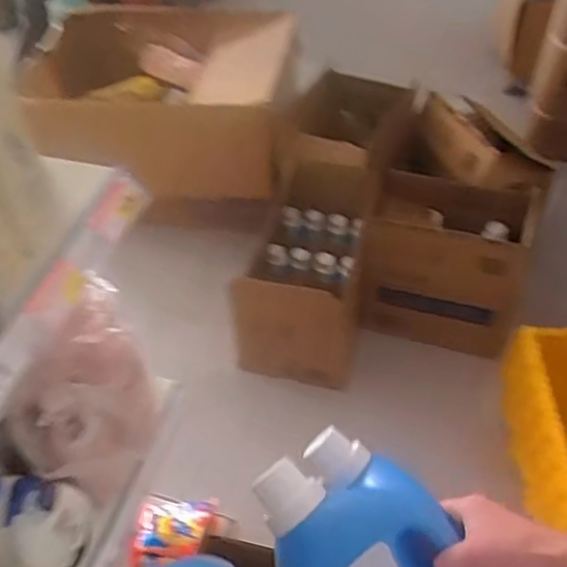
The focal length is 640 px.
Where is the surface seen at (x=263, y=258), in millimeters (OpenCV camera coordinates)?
(-59, -75, 1896)

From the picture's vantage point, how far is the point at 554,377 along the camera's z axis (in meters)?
1.552

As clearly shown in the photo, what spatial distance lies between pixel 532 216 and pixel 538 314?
0.533 meters

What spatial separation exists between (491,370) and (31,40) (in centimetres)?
190.6

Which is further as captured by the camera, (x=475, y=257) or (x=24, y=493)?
(x=475, y=257)

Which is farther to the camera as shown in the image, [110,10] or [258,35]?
[110,10]

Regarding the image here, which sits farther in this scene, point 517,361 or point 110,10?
point 110,10

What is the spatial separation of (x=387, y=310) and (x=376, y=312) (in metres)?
0.034

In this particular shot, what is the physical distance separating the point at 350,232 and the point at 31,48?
1339mm

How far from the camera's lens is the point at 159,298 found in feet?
7.696

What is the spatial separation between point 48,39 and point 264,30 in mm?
800

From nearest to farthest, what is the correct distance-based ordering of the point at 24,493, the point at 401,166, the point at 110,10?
the point at 24,493
the point at 401,166
the point at 110,10

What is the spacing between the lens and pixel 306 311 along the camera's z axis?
5.146ft

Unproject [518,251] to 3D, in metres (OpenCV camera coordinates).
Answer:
(0.574, -0.077, 1.579)

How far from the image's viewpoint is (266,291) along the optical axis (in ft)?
5.118

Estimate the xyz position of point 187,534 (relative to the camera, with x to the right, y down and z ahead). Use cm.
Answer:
(-20.0, 52.3, 133.7)

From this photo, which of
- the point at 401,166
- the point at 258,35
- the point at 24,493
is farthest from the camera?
the point at 258,35

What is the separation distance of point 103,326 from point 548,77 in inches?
75.75

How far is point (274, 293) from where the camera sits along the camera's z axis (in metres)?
1.546

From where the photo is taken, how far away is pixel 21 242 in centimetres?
62.2

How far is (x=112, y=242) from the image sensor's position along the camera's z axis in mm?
725

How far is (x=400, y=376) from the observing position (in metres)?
1.914

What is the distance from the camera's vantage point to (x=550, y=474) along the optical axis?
134.3 centimetres
